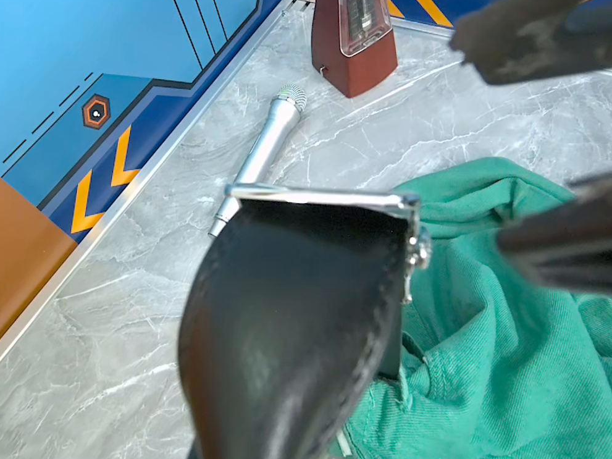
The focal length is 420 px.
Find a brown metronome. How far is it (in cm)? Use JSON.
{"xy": [354, 49], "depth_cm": 56.7}
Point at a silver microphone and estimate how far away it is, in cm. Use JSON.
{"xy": [288, 104], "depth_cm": 57.6}
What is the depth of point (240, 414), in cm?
6.3
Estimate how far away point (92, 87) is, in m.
0.541
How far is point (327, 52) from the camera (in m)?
0.605
